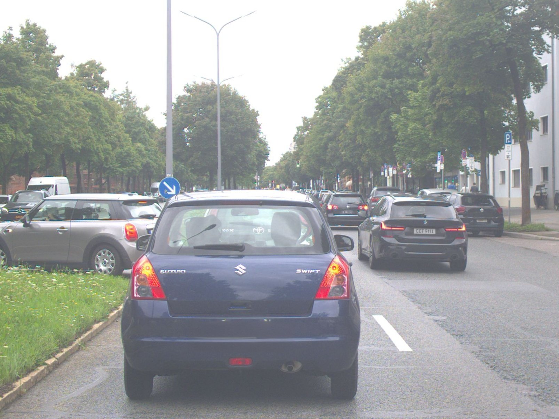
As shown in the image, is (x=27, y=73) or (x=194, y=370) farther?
(x=27, y=73)

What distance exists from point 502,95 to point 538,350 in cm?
3709

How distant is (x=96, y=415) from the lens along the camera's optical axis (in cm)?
813

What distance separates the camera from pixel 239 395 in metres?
8.32

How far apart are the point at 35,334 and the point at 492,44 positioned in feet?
98.7

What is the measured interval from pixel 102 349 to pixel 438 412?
4113 mm

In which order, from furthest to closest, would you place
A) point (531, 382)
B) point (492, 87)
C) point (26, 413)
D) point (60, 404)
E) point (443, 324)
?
point (492, 87)
point (443, 324)
point (531, 382)
point (60, 404)
point (26, 413)

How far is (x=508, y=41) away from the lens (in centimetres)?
4560

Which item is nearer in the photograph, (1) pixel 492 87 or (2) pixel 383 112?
(1) pixel 492 87

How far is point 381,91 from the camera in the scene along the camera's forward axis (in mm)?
65588

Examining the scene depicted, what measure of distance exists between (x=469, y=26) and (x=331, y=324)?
3249 cm

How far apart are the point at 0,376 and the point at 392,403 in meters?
2.75

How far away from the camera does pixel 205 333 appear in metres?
8.03

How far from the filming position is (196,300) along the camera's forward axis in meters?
8.09

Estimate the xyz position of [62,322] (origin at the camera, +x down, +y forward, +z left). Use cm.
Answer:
(102, 1091, 198)

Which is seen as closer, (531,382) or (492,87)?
(531,382)

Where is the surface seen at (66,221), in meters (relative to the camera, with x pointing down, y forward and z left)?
(0.20, 20.34, 3.61)

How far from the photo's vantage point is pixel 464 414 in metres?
8.10

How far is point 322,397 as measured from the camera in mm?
8384

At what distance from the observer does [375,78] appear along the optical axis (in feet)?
218

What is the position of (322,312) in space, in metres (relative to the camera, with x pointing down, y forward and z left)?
(0.69, 8.10, -0.30)

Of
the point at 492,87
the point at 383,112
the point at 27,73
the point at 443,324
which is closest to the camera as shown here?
the point at 443,324

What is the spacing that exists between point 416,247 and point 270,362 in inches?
533
